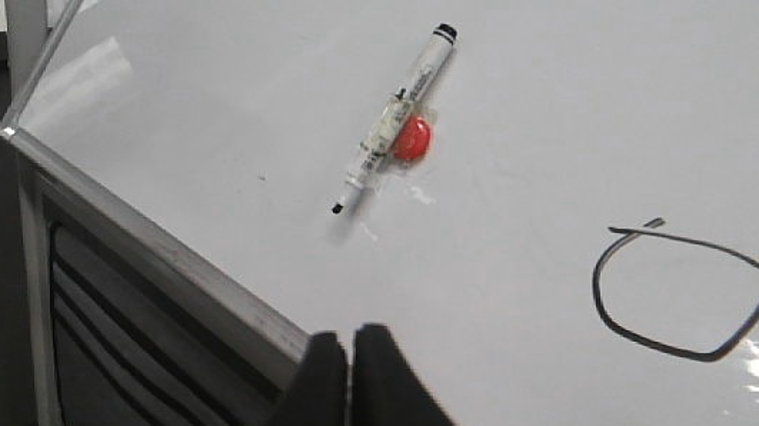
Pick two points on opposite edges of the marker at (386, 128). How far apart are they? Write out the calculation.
Physical span ≈ 14.0 cm
Opposite edges: (333, 212), (452, 27)
Span in the image = √((452 − 333)² + (212 − 27)²) = 220 px
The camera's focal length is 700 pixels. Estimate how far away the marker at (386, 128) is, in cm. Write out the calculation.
Depth = focal length × physical span ÷ span in the image = 700 × 14.0 ÷ 220 = 44.5 cm
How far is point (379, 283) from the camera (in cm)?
43.0
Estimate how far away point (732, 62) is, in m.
0.356
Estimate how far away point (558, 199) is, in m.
0.386
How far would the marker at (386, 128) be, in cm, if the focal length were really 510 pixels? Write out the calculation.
Depth = focal length × physical span ÷ span in the image = 510 × 14.0 ÷ 220 = 32.5 cm
